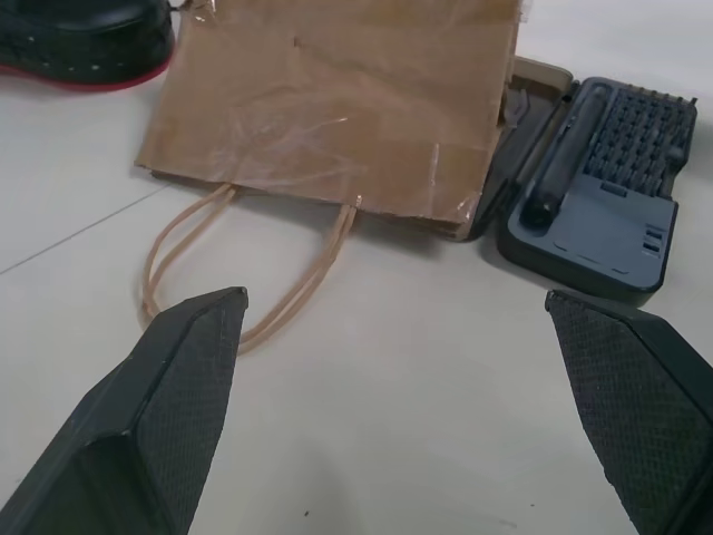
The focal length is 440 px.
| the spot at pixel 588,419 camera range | 0.08 m |
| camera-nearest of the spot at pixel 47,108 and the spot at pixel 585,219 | the spot at pixel 585,219 |
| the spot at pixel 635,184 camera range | 0.25 m |
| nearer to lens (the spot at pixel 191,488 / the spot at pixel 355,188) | the spot at pixel 191,488 |
